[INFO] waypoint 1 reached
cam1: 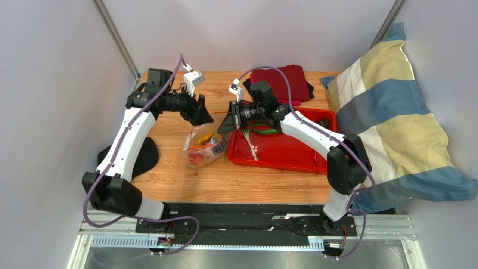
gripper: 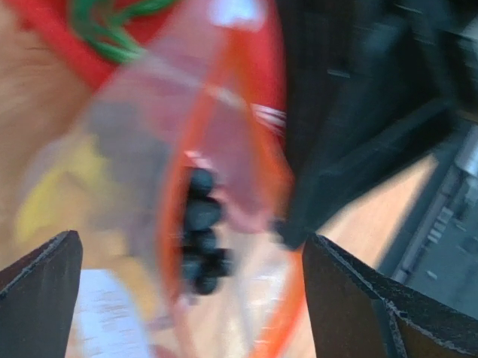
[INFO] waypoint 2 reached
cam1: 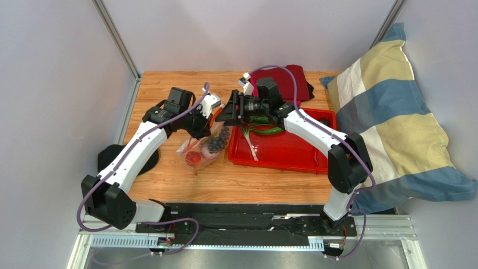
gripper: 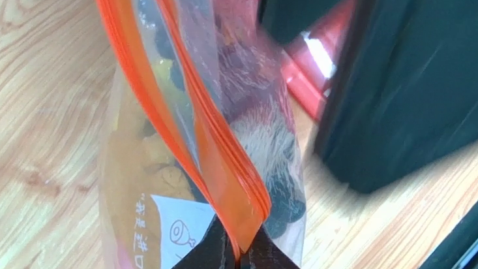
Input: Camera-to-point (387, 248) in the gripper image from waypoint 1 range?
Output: Approx. 49 cm.
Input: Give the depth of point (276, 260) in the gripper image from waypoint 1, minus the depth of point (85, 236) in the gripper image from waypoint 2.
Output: 12 cm.
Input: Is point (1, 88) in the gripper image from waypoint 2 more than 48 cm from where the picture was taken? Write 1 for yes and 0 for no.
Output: 0
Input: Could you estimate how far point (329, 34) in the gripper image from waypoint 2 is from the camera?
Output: Approx. 31 cm.
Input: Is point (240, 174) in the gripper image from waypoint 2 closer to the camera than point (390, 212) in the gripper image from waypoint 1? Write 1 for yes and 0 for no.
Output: 1
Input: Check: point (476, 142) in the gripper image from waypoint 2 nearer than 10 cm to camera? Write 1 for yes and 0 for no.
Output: 1
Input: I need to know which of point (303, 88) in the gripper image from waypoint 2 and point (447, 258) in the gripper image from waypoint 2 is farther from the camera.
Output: Point (447, 258) in the gripper image from waypoint 2.
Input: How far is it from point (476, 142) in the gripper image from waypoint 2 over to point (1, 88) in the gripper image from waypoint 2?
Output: Approx. 32 cm.
